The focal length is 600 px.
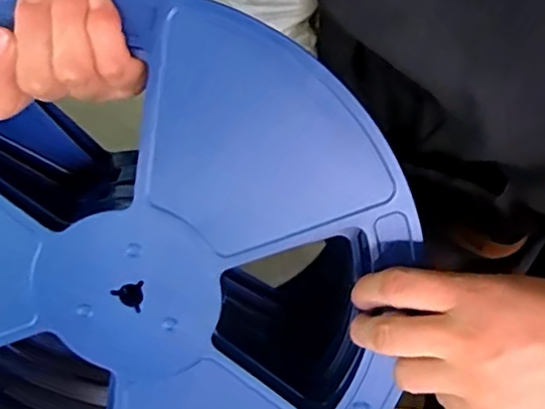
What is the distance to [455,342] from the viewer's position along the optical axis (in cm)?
28.4

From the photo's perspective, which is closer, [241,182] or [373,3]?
[373,3]

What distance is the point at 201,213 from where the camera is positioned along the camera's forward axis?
33.6cm

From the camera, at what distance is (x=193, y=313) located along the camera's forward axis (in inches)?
13.72

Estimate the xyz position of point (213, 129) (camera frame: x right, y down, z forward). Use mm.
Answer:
(-30, -40, 330)

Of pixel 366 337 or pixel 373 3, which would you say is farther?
pixel 366 337

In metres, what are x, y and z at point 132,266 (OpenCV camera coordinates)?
(-0.075, 0.034, 0.346)

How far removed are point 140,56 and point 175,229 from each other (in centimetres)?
9.3

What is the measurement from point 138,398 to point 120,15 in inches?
8.46

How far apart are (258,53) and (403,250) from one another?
0.434 feet

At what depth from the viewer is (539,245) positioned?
0.42m

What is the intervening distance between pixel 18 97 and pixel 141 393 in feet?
0.59

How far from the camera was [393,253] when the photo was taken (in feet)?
1.08

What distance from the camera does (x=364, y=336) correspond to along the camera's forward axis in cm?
31.2

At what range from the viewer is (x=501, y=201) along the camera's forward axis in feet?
1.17

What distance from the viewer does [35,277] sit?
35.0 centimetres

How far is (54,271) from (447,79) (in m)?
0.23

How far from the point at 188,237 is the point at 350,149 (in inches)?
3.96

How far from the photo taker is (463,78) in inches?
9.61

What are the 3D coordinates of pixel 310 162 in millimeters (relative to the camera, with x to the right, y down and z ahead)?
(23, -23, 332)
